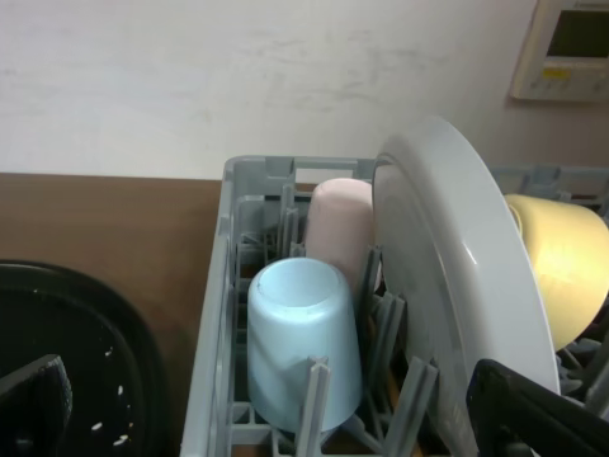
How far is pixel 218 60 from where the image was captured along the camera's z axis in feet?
1.761

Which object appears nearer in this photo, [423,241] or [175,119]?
[423,241]

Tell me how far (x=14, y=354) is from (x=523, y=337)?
0.330 metres

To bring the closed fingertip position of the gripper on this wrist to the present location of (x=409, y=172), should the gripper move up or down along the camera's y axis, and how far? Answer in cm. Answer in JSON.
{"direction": "up", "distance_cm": 5.8}

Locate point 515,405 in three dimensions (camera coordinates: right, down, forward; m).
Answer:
(0.040, 0.033, 0.082)

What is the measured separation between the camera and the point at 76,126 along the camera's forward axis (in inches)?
21.98

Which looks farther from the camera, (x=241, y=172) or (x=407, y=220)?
(x=241, y=172)

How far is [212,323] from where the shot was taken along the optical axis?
0.201m

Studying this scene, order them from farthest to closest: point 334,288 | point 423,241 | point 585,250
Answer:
point 585,250 > point 334,288 > point 423,241

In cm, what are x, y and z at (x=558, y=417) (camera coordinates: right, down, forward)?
(4.2, 3.1, 7.2)

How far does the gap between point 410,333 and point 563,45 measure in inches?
20.23

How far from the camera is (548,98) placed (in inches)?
23.55

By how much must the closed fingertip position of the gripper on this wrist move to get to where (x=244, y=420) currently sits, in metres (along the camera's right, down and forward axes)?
(-0.029, 0.087, 0.163)

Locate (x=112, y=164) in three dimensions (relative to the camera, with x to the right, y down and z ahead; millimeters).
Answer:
(-289, -97, 592)

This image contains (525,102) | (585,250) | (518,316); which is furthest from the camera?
(525,102)

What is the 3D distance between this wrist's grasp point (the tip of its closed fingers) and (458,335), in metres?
0.087

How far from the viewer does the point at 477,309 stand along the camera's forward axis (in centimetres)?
14.3

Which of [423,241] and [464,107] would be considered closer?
[423,241]

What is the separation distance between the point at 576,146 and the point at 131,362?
0.674 metres

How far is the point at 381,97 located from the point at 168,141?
30.9 cm

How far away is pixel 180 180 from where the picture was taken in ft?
1.974

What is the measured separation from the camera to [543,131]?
63.1cm

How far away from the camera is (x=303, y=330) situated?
210 millimetres

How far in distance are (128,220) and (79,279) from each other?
0.496 feet

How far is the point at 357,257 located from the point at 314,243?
1.42 inches

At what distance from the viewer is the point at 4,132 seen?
553 millimetres

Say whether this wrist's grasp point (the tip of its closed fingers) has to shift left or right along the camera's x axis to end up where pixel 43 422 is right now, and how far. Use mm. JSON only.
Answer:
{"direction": "left", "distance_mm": 44}
